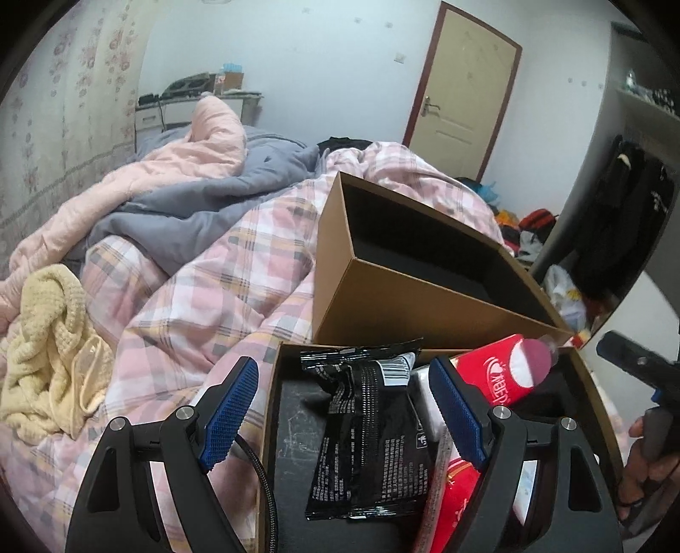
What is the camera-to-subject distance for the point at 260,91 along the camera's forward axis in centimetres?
150.2

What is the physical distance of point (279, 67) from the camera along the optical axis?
4.573 ft

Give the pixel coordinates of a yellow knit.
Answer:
(51,354)

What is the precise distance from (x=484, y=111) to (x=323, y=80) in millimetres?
1434

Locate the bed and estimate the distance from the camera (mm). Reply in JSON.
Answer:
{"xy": [238, 263], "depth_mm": 318}

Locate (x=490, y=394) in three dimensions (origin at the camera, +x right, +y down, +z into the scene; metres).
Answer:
(0.096, 0.070, 0.141)

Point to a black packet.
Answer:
(365, 437)

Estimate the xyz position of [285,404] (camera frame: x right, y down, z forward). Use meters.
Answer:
(-0.037, 0.077, 0.156)

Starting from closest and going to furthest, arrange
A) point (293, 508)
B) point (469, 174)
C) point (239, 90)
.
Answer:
point (293, 508), point (239, 90), point (469, 174)

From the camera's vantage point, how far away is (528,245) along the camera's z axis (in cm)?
126.7

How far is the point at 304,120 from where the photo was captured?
172.5 centimetres

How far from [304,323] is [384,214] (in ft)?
0.679

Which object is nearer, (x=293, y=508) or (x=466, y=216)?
(x=293, y=508)

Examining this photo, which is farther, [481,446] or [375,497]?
[375,497]

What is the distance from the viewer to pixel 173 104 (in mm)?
1127

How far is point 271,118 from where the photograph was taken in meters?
1.669

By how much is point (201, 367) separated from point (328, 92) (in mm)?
2072

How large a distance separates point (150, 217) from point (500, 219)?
2.082 metres

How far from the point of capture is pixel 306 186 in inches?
17.61

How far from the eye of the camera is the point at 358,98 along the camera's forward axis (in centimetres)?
164.6
